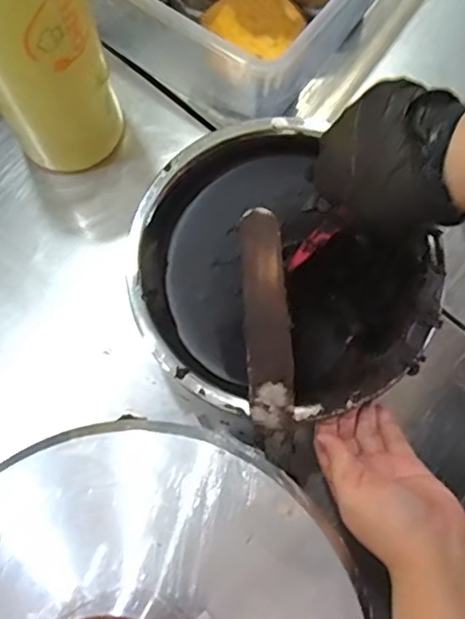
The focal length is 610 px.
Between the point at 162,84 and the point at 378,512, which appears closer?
the point at 378,512

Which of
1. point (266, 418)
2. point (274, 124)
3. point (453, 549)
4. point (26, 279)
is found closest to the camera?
point (453, 549)

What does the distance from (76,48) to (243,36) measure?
0.158m

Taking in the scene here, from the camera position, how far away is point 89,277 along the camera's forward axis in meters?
0.550

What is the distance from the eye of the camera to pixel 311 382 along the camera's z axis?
19.89 inches

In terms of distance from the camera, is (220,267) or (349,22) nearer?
(220,267)

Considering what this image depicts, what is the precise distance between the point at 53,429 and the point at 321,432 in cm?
23.1

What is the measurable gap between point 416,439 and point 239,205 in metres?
0.248

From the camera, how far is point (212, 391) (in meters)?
0.435

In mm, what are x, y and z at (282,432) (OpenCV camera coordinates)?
(35, 87, 431)

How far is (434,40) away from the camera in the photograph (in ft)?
2.002

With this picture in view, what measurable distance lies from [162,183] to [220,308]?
0.107 metres

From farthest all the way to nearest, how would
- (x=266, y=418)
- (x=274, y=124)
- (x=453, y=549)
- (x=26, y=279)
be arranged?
1. (x=26, y=279)
2. (x=274, y=124)
3. (x=266, y=418)
4. (x=453, y=549)

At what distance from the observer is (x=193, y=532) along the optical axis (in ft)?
1.280

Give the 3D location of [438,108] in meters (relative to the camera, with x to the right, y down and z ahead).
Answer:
(0.109, -0.106, 0.321)

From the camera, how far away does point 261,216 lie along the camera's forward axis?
16.72 inches

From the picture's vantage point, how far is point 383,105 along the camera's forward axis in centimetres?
33.5

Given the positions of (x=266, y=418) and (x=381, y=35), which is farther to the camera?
(x=381, y=35)

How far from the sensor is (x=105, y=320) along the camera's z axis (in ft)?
1.780

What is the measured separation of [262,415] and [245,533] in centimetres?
7.8

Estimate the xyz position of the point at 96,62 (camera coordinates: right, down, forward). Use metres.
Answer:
(-0.112, -0.203, 0.499)

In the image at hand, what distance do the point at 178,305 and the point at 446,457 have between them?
26.1 cm

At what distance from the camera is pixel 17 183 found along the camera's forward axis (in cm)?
56.6
